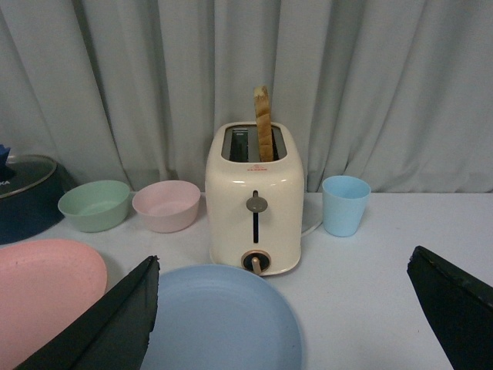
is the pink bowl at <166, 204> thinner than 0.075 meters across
no
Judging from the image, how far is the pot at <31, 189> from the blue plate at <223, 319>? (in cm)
about 37.5 centimeters
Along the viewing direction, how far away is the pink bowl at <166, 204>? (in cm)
about 59.0 centimeters
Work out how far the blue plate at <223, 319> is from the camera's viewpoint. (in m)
about 0.370 meters
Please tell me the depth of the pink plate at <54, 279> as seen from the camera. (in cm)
about 43.0 centimeters
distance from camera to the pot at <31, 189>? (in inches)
about 19.3 inches
